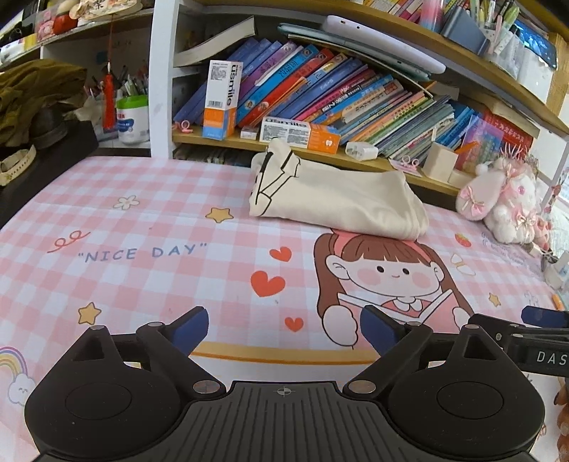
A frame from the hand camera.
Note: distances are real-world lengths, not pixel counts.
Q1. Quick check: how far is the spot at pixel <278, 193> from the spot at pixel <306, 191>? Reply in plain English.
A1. Around 3 cm, point to point.

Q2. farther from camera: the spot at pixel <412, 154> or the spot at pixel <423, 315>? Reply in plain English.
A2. The spot at pixel <412, 154> is further away.

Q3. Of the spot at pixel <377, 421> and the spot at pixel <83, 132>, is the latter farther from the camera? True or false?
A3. true

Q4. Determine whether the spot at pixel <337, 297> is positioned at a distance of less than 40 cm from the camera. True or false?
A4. true

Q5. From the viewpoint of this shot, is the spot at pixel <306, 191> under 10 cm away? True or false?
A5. false

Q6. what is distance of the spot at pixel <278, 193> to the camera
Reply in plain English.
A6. Around 31 cm.

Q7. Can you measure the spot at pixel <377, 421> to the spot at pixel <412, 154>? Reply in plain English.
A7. Straight line: 56 cm.

